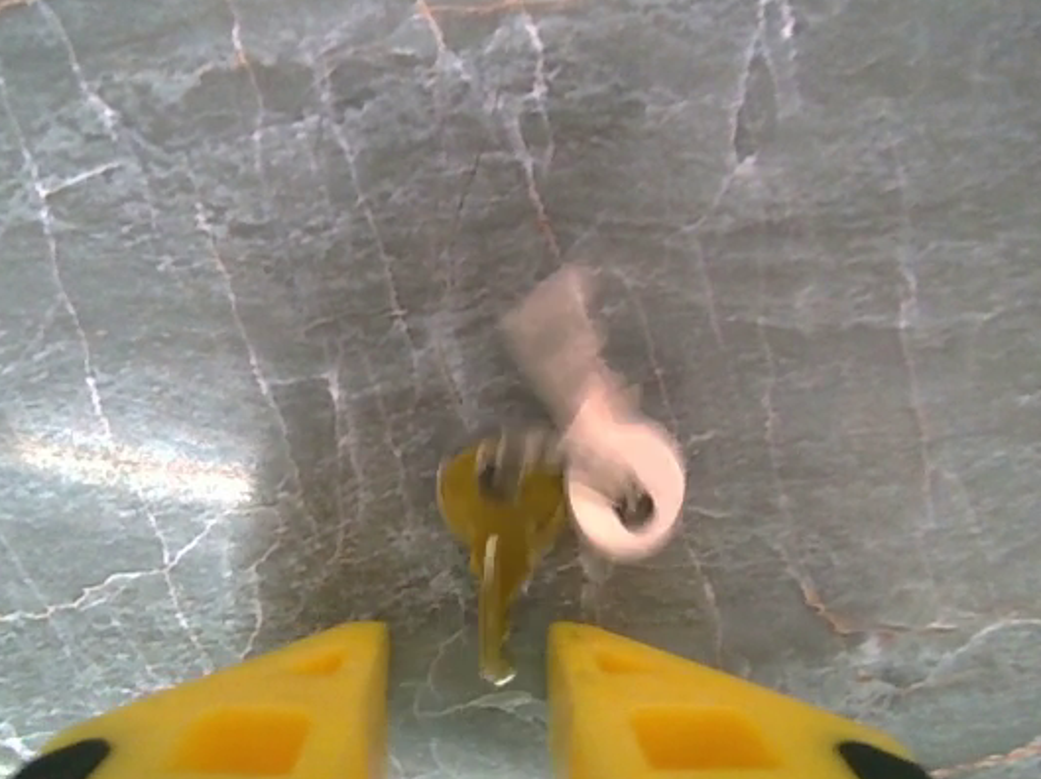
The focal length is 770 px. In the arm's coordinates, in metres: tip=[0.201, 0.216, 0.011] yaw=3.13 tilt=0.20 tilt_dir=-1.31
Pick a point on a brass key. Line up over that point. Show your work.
Brass key: at (492, 534)
Going straight down, the gripper lands at: (473, 657)
Offset right in the picture ~ 0.003 m
Offset up in the picture ~ 0.017 m
Picture right, in the arm's axes = (cos(yaw), sin(yaw)) = (cos(3.13), sin(3.13)) = (-1.000, 0.012)
Picture up, in the arm's axes = (-sin(yaw), cos(yaw)) = (-0.012, -1.000)
Move = offset right * picture right + offset up * picture up = 0.003 * (-1.000, 0.012) + 0.017 * (-0.012, -1.000) = (-0.003, -0.017) m
Goal = tip + move = (0.201, 0.216) + (-0.003, -0.017) = (0.198, 0.199) m
Length of the move = sqrt((-0.003)**2 + (-0.017)**2) = 0.017 m
Lined up before moving (within 0.02 m)? 0.017 < 0.02, so yes
